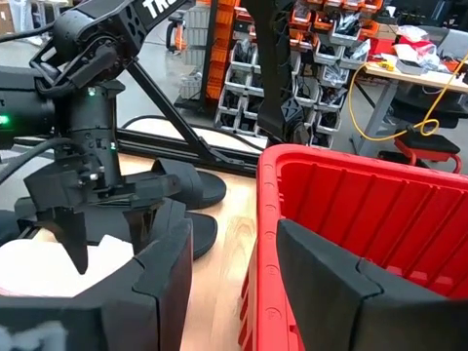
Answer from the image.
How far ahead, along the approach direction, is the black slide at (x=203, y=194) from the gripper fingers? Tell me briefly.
408 millimeters more.

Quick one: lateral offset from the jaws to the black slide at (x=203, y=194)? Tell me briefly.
Something like 11 millimeters left.

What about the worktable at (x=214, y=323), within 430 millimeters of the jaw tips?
yes

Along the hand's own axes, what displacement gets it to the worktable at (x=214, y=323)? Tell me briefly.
Shift 2 millimeters right, 248 millimeters down and 204 millimeters forward.

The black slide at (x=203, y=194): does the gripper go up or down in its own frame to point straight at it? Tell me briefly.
It's down in the gripper's frame.

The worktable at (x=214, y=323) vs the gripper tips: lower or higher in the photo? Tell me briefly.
The worktable at (x=214, y=323) is lower in the photo.

